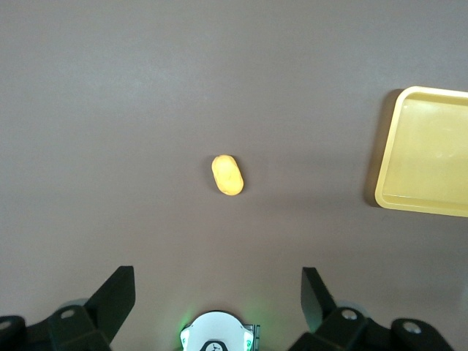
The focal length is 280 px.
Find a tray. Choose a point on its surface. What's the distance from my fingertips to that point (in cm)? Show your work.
Where the fingertips would meet: pixel (218, 285), depth ≈ 16.4 cm
Tray: pixel (423, 175), depth ≈ 62.4 cm
Forward = object depth - fingertip depth = 62.4 - 16.4 = 46.0 cm
Right of the fingertips ≈ 42.5 cm
Down from the fingertips ≈ -6.8 cm
Distance = sqrt(forward^2 + right^2 + down^2) = sqrt(46.0^2 + 42.5^2 + (-6.8)^2) = 63.0 cm
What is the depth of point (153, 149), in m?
0.619
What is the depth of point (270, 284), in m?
0.690
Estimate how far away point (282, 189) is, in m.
0.637
